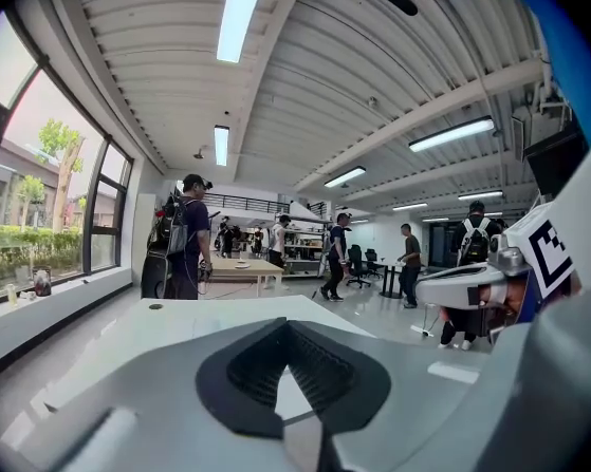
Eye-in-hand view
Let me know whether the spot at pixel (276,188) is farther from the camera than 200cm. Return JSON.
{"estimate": true}
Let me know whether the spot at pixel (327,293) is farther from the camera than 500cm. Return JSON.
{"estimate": false}
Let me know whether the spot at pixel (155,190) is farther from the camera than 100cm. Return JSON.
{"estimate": true}
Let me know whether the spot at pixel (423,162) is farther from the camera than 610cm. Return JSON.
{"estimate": false}
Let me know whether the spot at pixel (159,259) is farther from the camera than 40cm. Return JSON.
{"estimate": true}
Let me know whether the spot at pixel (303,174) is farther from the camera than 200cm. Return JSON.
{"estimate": true}
